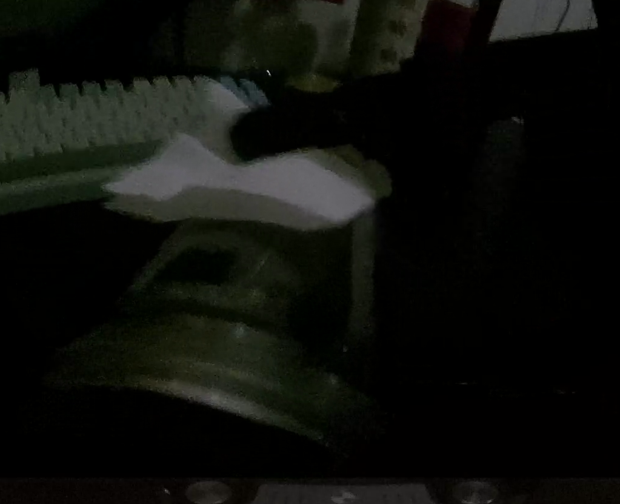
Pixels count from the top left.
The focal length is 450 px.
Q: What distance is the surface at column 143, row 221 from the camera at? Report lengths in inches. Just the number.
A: 9.5
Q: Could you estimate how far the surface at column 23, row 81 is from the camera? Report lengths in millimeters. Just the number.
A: 309
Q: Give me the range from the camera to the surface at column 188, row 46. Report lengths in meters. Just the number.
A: 0.522
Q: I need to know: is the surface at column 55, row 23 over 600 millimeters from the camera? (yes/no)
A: No
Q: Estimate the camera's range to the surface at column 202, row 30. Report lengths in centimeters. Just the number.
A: 51.7
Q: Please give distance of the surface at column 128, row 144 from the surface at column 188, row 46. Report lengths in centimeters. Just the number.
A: 32.2
